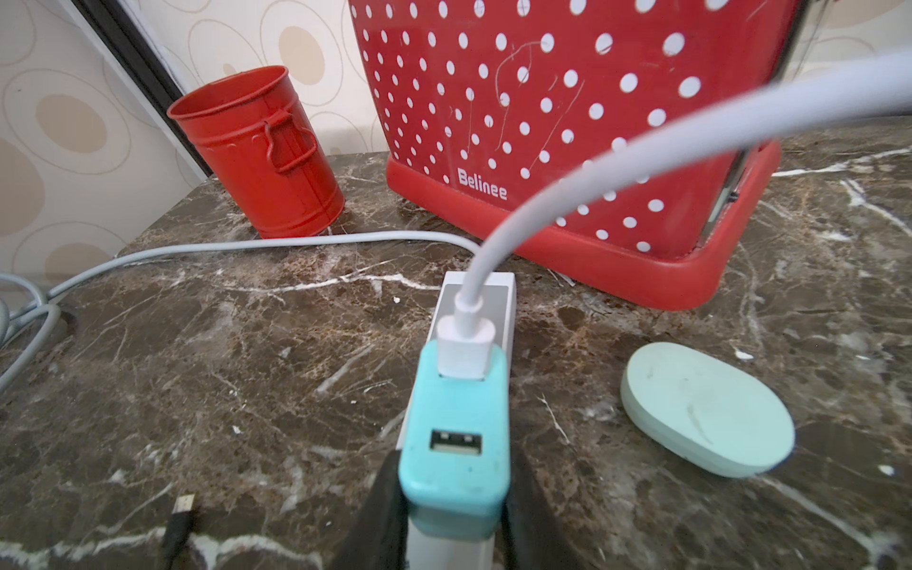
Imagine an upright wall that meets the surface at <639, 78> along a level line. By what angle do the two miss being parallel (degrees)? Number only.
5
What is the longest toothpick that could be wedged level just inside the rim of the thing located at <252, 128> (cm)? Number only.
8.9
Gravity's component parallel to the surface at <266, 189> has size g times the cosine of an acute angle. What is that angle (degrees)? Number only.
3
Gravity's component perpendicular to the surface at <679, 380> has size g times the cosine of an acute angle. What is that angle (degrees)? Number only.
3
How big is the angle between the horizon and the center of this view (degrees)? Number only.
46
